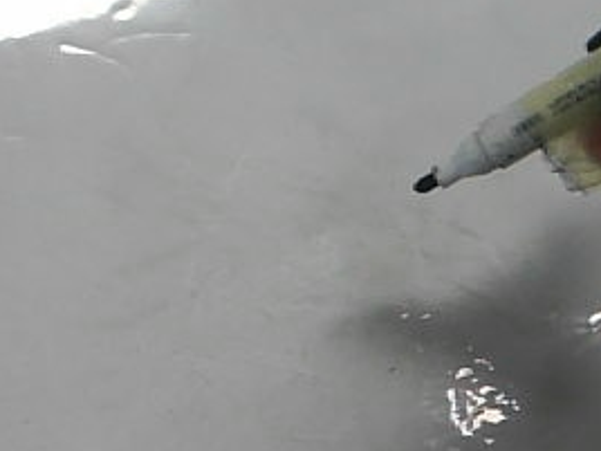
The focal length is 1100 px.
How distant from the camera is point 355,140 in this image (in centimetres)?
38.1

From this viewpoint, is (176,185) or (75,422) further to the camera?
(176,185)

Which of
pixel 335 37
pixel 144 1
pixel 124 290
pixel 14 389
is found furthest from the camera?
pixel 335 37

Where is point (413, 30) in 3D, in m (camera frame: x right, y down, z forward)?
(0.042, -0.072, 0.407)

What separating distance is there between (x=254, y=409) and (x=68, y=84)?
0.114m

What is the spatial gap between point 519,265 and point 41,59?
17.9cm

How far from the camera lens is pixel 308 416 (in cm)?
34.2

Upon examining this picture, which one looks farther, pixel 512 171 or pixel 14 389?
pixel 512 171

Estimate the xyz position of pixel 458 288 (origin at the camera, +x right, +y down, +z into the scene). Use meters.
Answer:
(0.055, 0.022, 0.381)

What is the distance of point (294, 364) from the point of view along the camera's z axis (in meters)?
0.345

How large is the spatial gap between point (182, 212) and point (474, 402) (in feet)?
0.384

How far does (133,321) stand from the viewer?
32.8cm

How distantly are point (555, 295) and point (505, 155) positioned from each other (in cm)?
10.4

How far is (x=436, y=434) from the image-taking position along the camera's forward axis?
359 millimetres

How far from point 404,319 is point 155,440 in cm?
9.5

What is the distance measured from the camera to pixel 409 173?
38.6 centimetres

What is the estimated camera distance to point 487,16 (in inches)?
16.73

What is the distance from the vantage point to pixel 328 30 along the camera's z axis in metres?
0.390

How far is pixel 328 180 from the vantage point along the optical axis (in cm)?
37.1

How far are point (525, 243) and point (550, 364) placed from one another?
45 mm

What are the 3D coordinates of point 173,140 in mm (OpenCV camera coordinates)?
(-40, -27, 351)

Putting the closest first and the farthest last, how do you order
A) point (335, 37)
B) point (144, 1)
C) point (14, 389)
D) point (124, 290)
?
point (14, 389)
point (124, 290)
point (144, 1)
point (335, 37)

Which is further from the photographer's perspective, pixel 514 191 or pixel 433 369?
pixel 514 191
